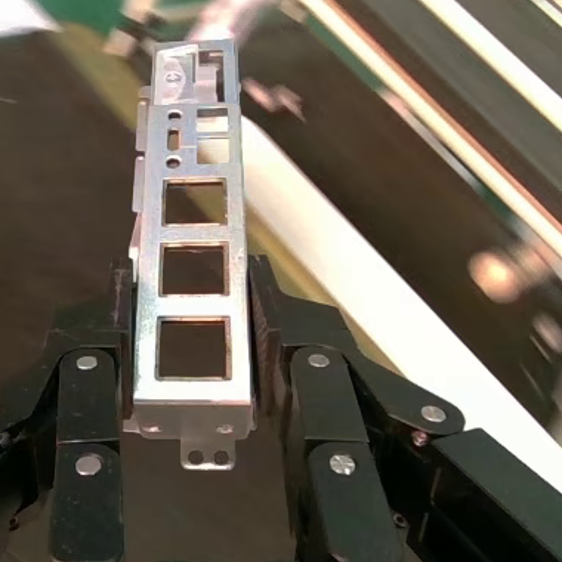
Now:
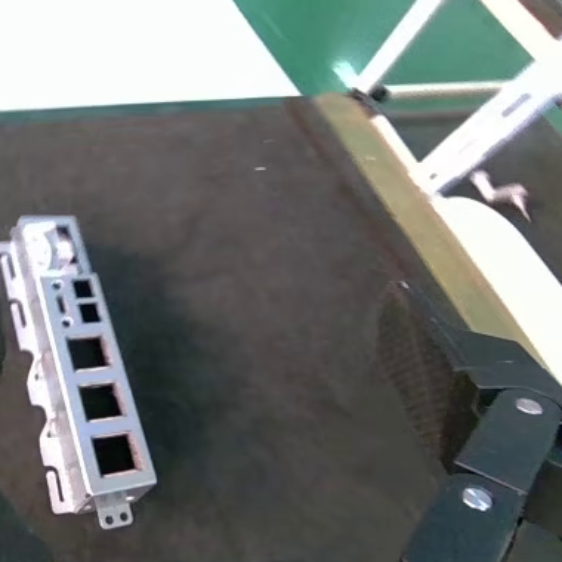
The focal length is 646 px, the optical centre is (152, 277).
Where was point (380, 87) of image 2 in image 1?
[153, 13]
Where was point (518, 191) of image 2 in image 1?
[288, 93]
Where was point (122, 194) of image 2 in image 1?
out of view
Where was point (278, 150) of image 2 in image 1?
[22, 81]
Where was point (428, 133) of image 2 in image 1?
hidden
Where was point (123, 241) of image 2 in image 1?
out of view
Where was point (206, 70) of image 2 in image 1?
out of view
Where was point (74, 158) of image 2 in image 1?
out of view
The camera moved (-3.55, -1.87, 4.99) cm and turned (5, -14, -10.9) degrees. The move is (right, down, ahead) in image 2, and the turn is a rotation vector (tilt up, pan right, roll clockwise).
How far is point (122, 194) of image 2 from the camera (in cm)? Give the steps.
Match in image 1: out of view, so can't triangulate
Depth ≈ 34.1 cm
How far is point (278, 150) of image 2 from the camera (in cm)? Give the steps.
Match in image 1: (22, 81)
Lens distortion: small
Without the rotation = (22, 81) rotated by (-5, 14, 10.9) degrees = (214, 138)
Disparity in x = 214 - 278 = -64 px
Pixels from centre = 214 - 152 = 62 px
Depth = (focal length × move right - pixels from centre × move ahead) / disparity = (646 × (-3.55) - 62 × 4.99) / (-64) = (-2293.3 - 309.38) / (-64) = -2602.68 / (-64) = 40.7 cm
